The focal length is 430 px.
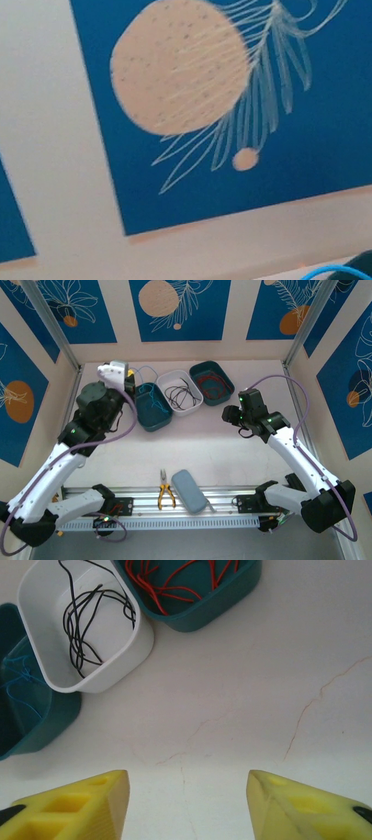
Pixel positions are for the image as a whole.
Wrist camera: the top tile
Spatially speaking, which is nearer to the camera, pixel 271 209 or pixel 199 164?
pixel 199 164

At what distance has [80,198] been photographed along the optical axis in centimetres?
59.2

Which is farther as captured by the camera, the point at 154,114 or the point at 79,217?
the point at 79,217

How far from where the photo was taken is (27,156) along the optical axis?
0.56 metres

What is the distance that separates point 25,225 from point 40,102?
0.572ft

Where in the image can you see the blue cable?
[336,267]

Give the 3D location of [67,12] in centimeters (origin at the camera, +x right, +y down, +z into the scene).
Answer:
(-12.9, -13.8, 50.4)

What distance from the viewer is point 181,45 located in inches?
21.21

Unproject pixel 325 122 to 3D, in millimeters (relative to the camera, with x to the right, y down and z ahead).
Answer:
(202, -25, 614)

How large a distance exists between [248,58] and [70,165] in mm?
266

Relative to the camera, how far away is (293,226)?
0.68 metres

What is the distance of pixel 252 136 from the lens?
23.73 inches

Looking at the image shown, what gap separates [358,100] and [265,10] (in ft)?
0.64

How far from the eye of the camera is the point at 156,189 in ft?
1.99

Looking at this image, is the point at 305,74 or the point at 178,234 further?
the point at 178,234

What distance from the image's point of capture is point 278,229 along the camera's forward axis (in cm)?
67.3

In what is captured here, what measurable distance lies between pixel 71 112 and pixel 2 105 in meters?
0.08

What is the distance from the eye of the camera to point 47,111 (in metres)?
0.54
